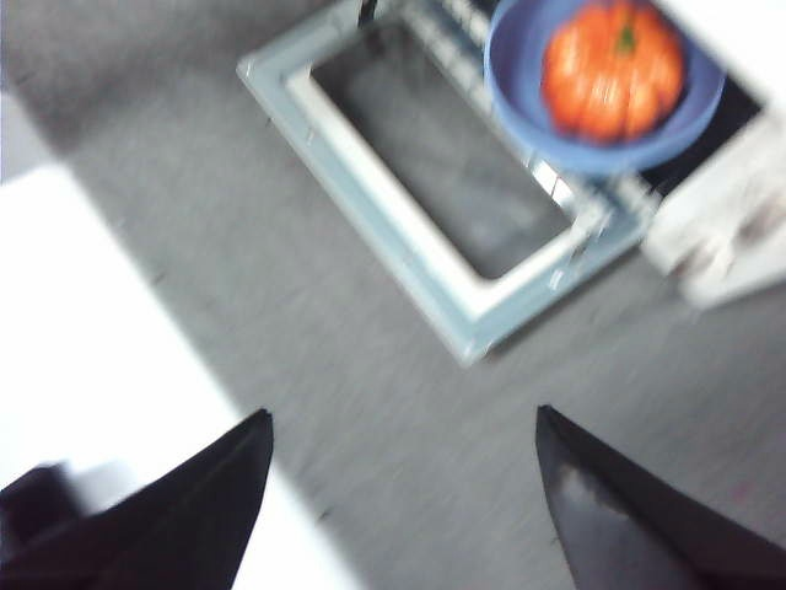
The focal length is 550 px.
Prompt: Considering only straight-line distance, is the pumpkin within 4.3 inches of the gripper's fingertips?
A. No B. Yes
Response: A

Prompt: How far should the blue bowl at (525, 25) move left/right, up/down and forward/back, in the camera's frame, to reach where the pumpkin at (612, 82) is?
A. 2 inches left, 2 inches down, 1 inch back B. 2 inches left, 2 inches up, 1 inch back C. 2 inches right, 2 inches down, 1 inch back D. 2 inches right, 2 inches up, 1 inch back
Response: C

